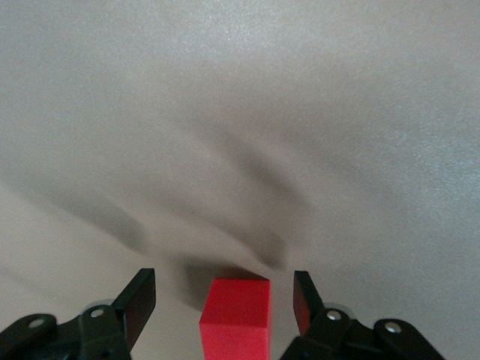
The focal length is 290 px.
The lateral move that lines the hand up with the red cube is eight millimetres to the right.
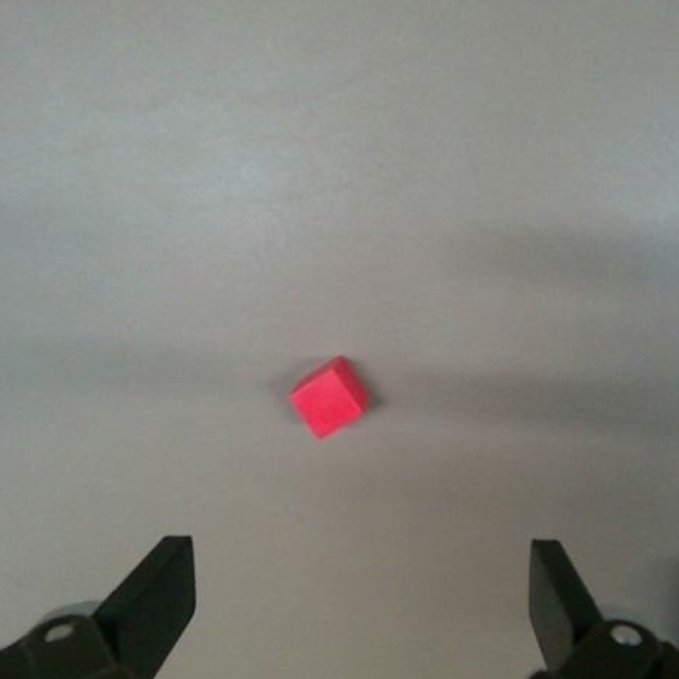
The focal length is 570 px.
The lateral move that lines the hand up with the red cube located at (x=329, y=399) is thirty-three millimetres to the left.
